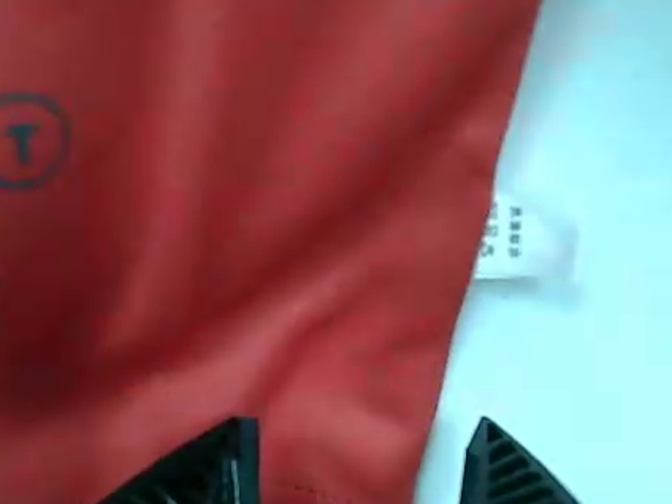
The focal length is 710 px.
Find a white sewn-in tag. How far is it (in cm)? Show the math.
Pixel: (523, 246)
Opposite edges: (484, 235), (573, 256)
Size in pixels = sqrt((573 - 484)**2 + (256 - 235)**2) = 91 px
True size ~ 1.5 cm
Distance from the camera = focal length * true size / size in pixels = 710 * 1.5 / 91 = 11.7 cm
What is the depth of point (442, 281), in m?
0.12
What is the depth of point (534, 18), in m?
0.11
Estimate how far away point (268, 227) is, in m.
0.12
